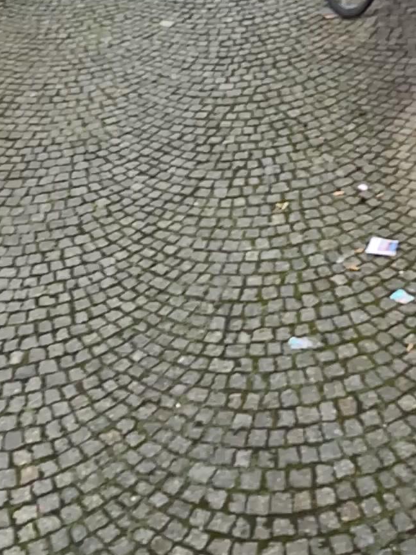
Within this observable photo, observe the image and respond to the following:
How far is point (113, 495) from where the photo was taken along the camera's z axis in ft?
9.17

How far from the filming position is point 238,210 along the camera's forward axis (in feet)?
12.7

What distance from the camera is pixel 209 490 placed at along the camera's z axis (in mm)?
2765

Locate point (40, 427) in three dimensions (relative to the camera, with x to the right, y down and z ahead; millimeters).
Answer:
(-493, 440, 3037)

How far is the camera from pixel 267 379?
3071 millimetres

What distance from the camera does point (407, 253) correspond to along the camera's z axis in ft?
11.4

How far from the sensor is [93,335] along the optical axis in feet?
11.0

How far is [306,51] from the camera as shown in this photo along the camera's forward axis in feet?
16.0

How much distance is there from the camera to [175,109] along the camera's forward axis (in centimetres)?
460

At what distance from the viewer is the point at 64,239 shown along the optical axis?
3.84m
